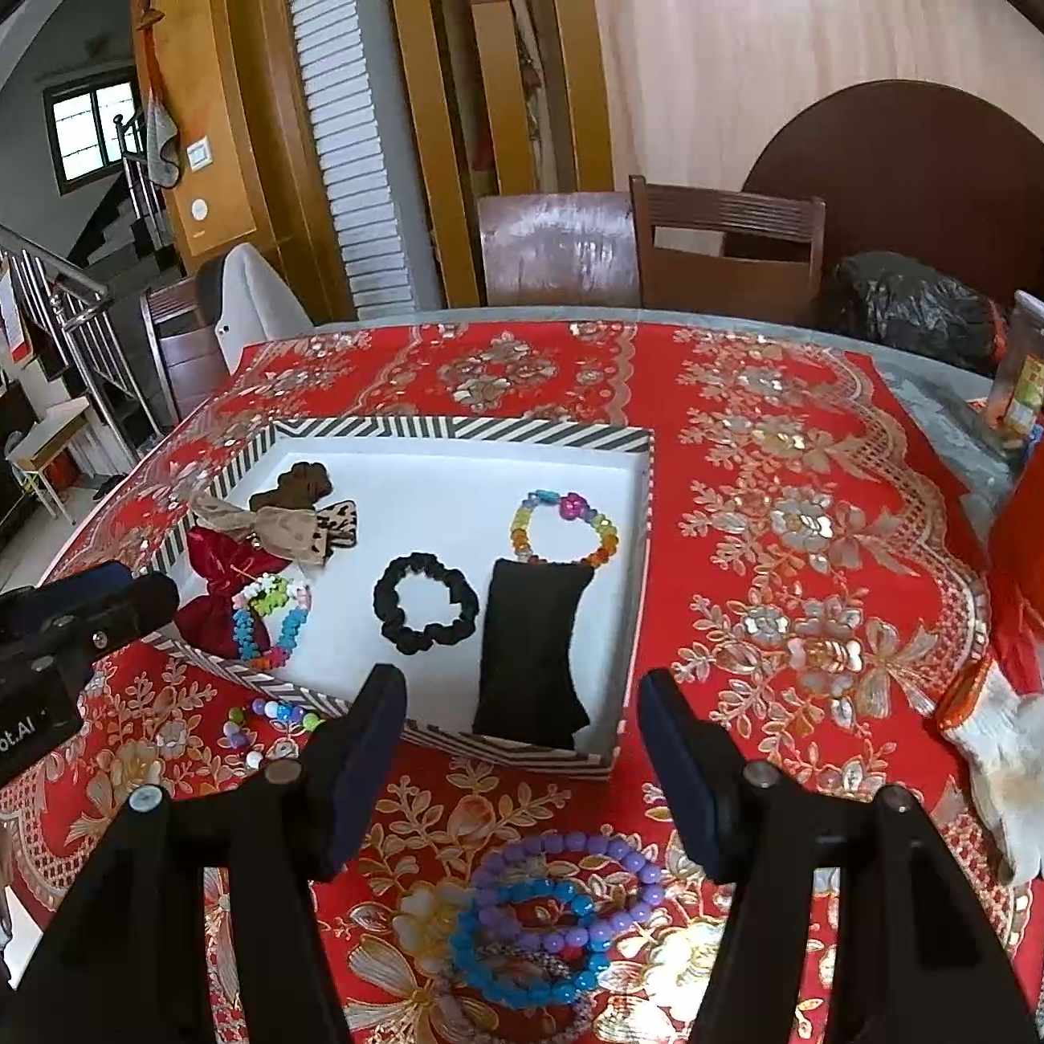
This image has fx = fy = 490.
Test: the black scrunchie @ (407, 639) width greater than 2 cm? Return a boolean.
true
